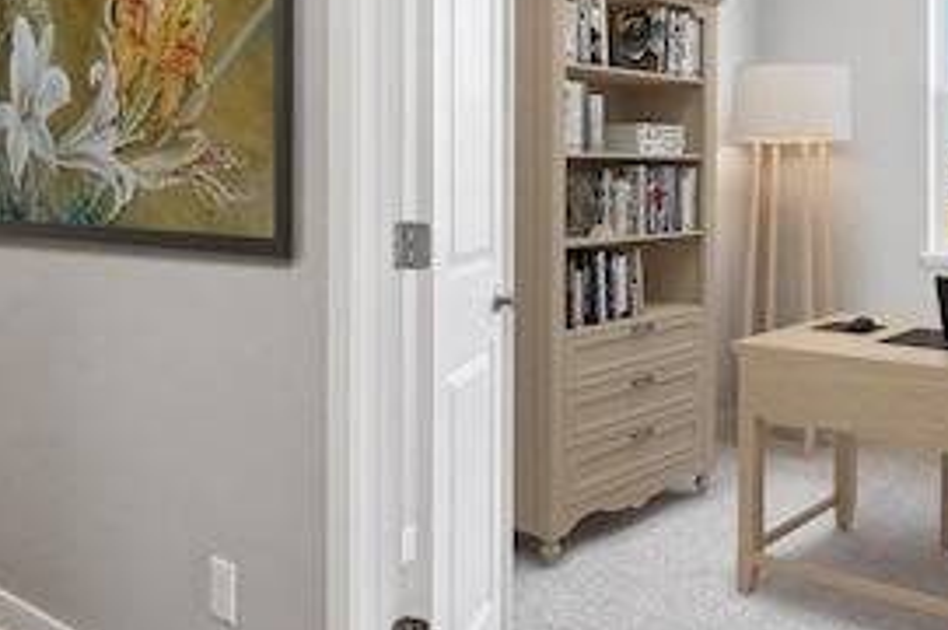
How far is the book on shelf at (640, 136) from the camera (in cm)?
379.5
